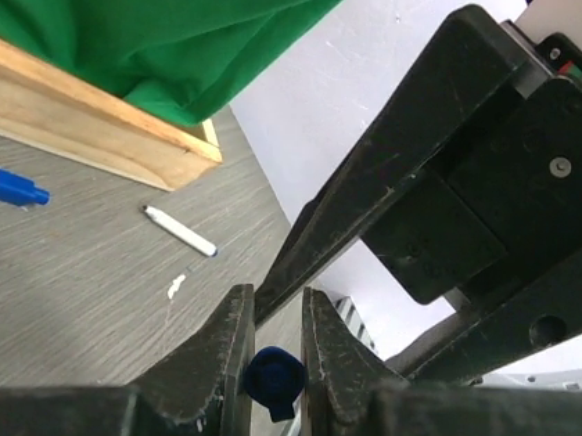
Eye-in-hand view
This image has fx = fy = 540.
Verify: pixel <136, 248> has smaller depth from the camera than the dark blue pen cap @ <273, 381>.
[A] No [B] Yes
A
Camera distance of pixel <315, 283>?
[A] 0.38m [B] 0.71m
B
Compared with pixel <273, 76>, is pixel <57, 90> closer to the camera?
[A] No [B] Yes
B
